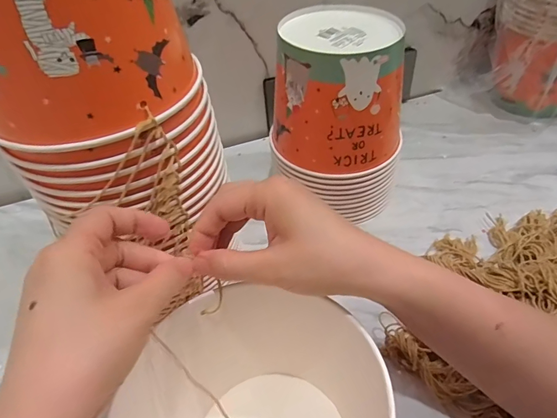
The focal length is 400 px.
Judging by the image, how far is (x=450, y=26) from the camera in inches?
25.30

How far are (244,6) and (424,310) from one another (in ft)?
1.457

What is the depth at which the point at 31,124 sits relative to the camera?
0.849 ft

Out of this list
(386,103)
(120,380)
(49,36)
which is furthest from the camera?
(386,103)

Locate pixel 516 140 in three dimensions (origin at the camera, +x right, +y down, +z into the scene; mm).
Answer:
(366, -105, 589)

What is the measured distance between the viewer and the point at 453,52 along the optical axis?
2.207 ft

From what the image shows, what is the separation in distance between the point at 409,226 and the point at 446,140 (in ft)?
0.635

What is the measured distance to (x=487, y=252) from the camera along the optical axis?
459mm

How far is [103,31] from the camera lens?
23.9 centimetres

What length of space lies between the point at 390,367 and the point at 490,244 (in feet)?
0.687

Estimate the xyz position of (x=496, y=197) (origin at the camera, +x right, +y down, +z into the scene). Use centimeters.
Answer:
(29.4, -1.5, 51.6)

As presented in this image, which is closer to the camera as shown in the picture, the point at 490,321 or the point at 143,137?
the point at 490,321

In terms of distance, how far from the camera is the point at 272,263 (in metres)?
0.246

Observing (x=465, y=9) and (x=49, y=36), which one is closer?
(x=49, y=36)

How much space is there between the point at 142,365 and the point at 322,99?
0.284m

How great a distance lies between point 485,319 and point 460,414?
0.144m

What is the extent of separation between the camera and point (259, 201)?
0.824 feet

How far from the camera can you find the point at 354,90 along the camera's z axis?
385 mm

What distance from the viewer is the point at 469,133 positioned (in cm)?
61.3

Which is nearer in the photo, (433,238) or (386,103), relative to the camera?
(386,103)

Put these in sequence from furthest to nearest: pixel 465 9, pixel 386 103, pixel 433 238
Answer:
1. pixel 465 9
2. pixel 433 238
3. pixel 386 103

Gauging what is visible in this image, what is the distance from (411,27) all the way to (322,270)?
53.1 centimetres

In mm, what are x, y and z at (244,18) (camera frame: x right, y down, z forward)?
(-44, -249, 526)
